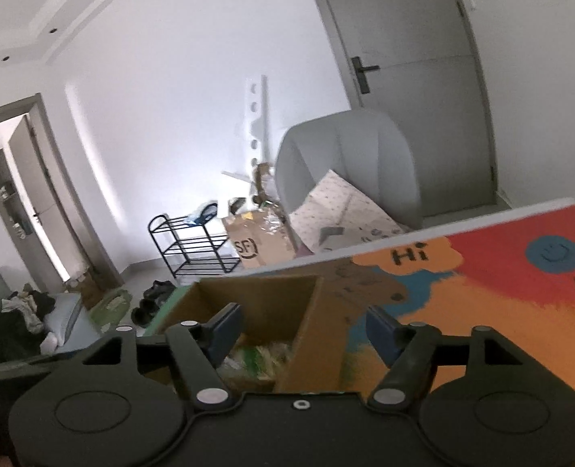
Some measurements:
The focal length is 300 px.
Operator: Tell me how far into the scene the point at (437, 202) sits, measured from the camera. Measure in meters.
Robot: 1.841 meters.
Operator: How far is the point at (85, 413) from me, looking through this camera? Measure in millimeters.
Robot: Maybe 42 millimeters.
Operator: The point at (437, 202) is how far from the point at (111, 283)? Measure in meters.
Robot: My estimate is 2.900 meters.
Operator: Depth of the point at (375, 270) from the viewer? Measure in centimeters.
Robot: 41.6 centimeters.
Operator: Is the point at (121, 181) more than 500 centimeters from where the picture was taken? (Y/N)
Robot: N
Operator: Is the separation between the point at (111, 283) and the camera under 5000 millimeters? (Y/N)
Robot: Y
